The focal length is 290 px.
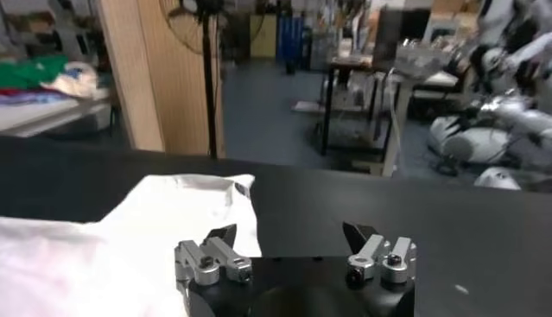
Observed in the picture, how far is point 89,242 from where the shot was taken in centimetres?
32.2

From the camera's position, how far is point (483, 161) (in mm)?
2154

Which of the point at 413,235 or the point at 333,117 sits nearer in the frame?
the point at 413,235

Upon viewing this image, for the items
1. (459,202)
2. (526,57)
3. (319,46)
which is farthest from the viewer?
(319,46)

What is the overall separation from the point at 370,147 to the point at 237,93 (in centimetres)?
217.9

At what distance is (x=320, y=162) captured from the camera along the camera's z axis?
7.347ft

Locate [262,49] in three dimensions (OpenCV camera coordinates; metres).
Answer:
(-0.298, -2.365, 6.219)

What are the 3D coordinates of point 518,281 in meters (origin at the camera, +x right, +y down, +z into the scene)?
(0.250, 0.126, 0.288)

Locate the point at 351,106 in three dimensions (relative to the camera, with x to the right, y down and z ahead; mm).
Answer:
(902, -620, 3414)

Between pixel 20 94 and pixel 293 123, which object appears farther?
pixel 293 123

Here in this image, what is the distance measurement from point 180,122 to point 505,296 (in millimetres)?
1900

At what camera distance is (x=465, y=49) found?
7.609 ft

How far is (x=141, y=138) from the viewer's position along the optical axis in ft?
3.715

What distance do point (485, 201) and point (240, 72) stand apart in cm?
528.0

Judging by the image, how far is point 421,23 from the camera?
3.219m

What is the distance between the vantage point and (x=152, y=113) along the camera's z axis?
54.10 inches

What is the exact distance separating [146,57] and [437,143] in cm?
226.4

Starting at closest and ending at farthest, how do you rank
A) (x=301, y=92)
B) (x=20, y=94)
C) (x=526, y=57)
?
(x=20, y=94)
(x=526, y=57)
(x=301, y=92)

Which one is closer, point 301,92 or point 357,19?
point 357,19

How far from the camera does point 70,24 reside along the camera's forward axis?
91.21 inches

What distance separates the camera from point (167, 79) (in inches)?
70.97

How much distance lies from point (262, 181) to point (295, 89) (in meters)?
4.048

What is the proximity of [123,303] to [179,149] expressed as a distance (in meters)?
1.864
